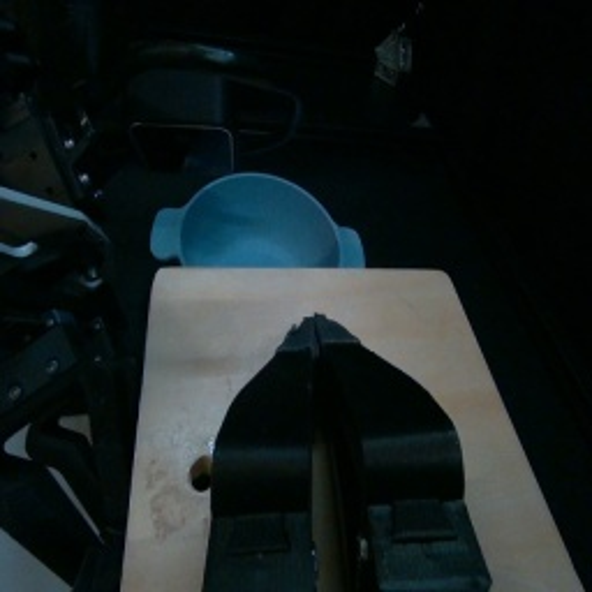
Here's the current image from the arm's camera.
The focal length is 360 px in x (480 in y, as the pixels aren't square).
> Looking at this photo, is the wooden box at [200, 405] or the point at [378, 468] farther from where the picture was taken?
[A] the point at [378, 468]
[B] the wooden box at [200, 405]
B
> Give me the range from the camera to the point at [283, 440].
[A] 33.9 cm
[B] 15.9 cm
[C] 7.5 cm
C
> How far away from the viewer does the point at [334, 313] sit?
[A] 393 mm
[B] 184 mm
B
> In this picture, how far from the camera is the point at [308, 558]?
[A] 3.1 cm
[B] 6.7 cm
B
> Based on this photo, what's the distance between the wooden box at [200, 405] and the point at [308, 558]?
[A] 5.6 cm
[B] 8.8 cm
B
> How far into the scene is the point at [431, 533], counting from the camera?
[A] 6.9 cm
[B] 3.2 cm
A
